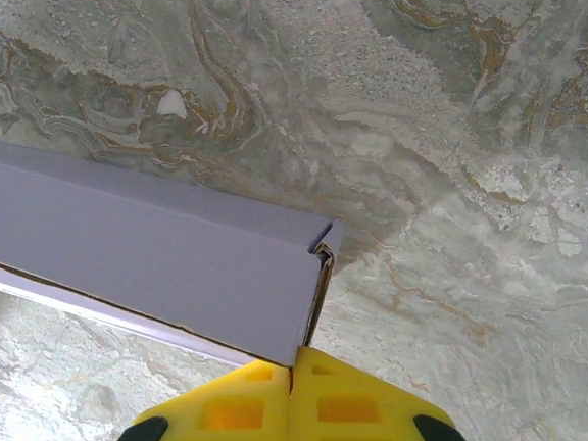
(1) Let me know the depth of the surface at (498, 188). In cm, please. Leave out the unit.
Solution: 23.3
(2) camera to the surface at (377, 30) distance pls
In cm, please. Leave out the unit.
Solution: 24.1
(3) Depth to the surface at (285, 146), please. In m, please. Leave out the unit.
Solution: 0.253
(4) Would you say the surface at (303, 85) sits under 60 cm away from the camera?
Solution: Yes
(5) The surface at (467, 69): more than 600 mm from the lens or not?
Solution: No
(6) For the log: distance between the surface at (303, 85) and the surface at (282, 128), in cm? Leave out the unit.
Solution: 3.0
